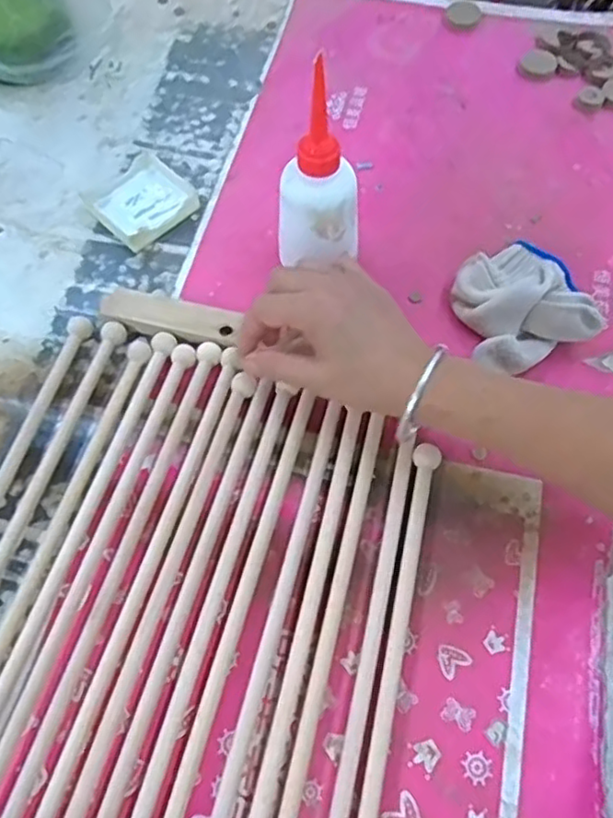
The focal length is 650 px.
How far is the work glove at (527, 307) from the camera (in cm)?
49.5
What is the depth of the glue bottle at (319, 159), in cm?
46.6
